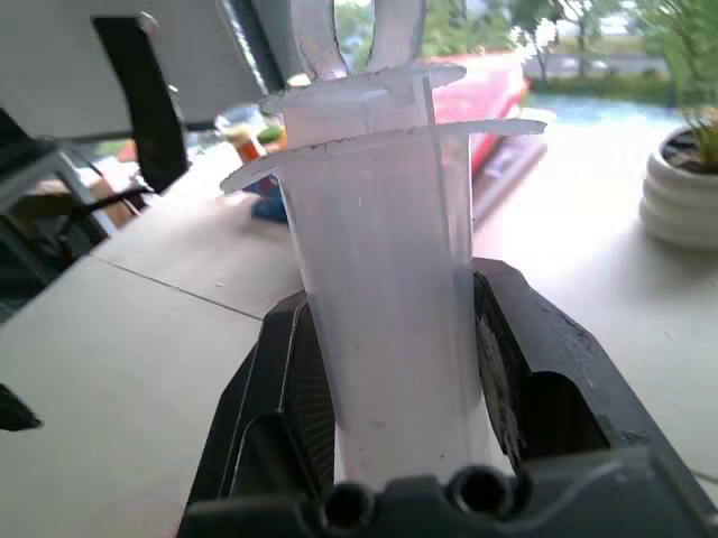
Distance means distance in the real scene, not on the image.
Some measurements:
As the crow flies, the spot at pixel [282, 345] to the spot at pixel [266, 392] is 0.4 in.
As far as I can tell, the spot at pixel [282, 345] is 2.9 in from the camera.
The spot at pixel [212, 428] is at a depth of 2.4 in.
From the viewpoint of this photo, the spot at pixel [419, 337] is 3.2 in away.
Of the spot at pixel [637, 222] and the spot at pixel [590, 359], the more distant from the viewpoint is the spot at pixel [637, 222].
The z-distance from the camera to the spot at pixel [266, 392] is 2.5 in.
